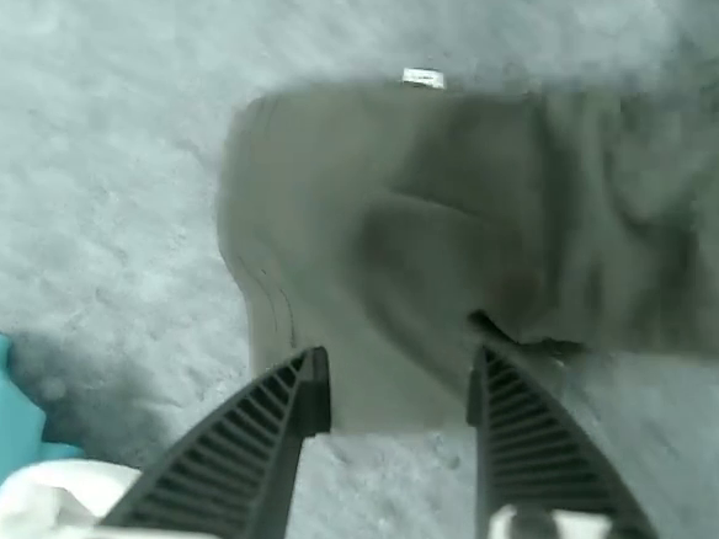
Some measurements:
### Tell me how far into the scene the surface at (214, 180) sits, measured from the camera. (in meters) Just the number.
0.245

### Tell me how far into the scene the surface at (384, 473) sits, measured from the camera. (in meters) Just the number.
0.219

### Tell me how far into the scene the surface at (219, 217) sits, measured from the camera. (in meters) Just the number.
0.243

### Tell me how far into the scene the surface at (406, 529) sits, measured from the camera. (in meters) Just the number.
0.216

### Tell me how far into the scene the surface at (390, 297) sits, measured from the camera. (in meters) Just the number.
0.212

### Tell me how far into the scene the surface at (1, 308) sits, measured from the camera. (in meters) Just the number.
0.258

